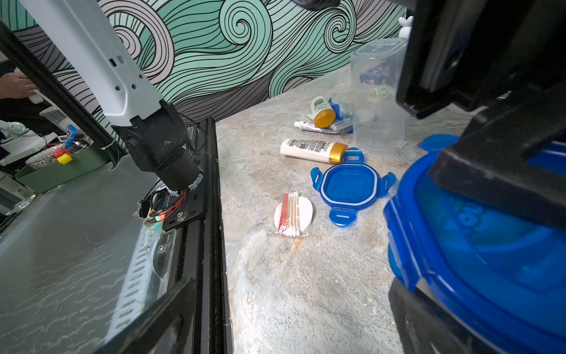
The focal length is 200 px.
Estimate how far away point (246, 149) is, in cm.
45.1
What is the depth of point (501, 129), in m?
0.076
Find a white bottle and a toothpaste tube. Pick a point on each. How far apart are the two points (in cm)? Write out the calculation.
White bottle: at (313, 149), depth ≈ 34.2 cm
Toothpaste tube: at (306, 126), depth ≈ 42.3 cm
Offset across the image ≈ 5.7 cm
Depth offset = 42.3 - 34.2 = 8.1 cm
Total distance = √(offset across the image² + depth offset²) = √(5.7² + 8.1²) = 9.9 cm
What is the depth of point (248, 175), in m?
0.378
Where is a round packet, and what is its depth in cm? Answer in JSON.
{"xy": [292, 214], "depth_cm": 28.3}
